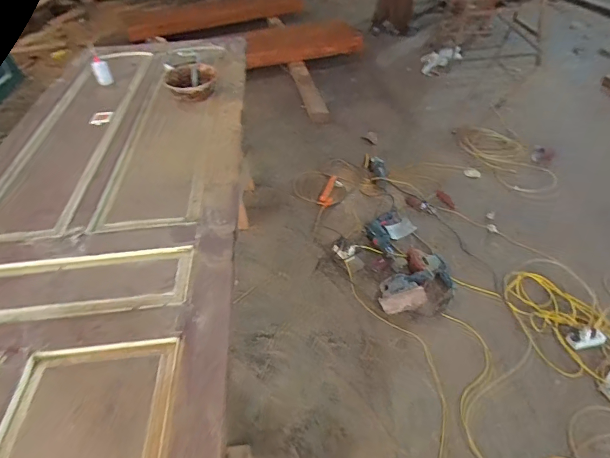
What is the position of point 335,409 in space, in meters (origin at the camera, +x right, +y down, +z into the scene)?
(0.113, 0.660, 1.383)

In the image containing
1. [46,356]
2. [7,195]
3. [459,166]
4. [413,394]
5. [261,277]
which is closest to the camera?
[46,356]

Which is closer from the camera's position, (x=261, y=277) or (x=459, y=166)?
(x=261, y=277)

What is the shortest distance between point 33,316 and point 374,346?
1175 millimetres

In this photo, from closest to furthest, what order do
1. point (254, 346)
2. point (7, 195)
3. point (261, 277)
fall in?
1. point (7, 195)
2. point (254, 346)
3. point (261, 277)

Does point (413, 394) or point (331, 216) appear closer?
point (413, 394)

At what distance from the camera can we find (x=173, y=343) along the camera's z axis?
750 millimetres

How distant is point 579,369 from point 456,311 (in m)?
0.472

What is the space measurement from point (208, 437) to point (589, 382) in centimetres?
146.3

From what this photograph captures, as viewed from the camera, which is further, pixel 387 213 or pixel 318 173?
pixel 318 173

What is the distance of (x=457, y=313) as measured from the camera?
5.289 feet

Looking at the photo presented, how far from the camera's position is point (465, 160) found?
237.9 cm

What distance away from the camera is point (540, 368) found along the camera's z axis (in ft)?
4.769

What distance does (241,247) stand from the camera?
1930mm

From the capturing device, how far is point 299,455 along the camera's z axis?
127.6cm

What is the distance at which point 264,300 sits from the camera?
5.815 ft

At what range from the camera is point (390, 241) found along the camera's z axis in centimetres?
187.8

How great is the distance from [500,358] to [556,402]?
0.218 meters

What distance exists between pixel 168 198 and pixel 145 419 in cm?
62.8

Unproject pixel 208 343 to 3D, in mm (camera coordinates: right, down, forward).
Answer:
(-188, 223, 737)

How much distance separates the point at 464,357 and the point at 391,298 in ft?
1.181

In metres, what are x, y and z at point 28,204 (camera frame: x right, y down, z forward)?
(-0.850, -0.077, 1.154)

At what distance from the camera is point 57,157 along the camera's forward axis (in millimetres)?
1228
